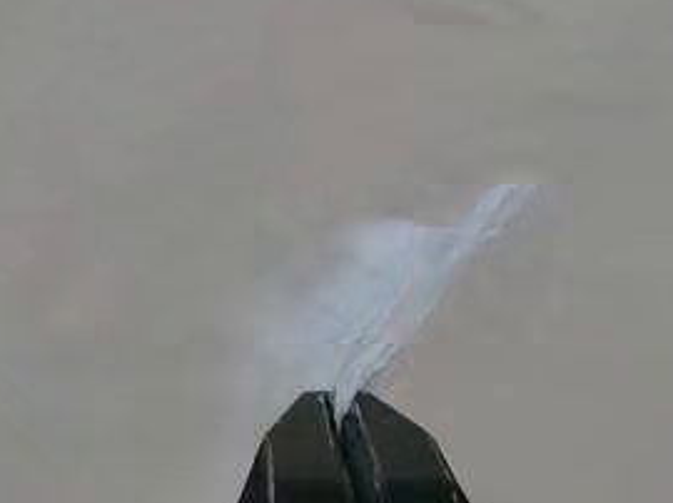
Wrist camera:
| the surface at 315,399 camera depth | 4.2 inches |
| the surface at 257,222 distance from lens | 18.5 inches |
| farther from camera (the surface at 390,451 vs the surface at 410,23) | the surface at 410,23 |
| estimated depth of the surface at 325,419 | 4.0 inches |
